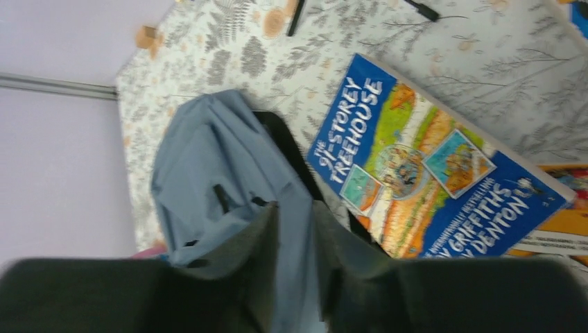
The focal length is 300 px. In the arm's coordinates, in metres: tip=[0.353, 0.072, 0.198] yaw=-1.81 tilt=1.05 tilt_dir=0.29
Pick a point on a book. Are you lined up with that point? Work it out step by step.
Book: pixel (448, 197)
Where the gripper would land if lowered vertically: (408, 187)
Error right in the picture ≈ 0.032 m
Error up in the picture ≈ -0.006 m
Picture right, in the arm's axes = (cos(yaw), sin(yaw)) = (cos(-1.81), sin(-1.81)) = (-0.237, -0.972)
Picture up, in the arm's axes = (-sin(yaw), cos(yaw)) = (0.972, -0.237)
Move = error right × picture right + error up × picture up = 0.032 × (-0.237, -0.972) + (-0.006) × (0.972, -0.237) = (-0.013, -0.030) m
Target = tip + move = (0.353, 0.072) + (-0.013, -0.030) = (0.340, 0.042) m
Length of the move = √((-0.013)² + (-0.030)²) = 0.033 m
Lined up (within 0.02 m)? 0.033 ≥ 0.02, so no
